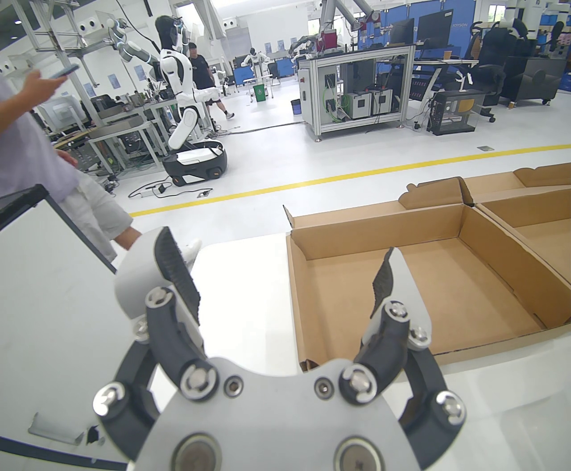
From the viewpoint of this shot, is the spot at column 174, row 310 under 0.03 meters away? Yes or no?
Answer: no
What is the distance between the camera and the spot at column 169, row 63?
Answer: 1.83 meters, roughly.
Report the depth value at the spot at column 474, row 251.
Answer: It's about 0.35 meters away.
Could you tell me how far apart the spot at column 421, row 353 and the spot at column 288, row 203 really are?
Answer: 1.81 meters or so.
